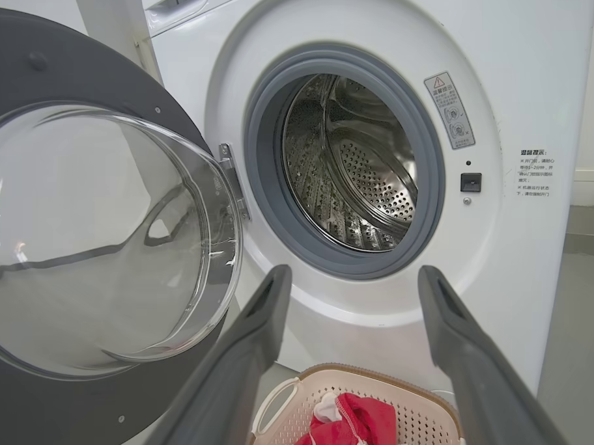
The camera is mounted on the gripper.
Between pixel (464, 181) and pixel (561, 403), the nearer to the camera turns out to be pixel (464, 181).
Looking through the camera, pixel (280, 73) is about four hundred thirty-two millimetres away.
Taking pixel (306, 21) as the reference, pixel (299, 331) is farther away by two hundred fifty-two millimetres.
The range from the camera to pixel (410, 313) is four hundred fifty-four millimetres.
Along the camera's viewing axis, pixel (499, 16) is two hundred forty-eight millimetres out.
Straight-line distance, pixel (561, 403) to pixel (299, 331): four hundred eighty-seven millimetres.
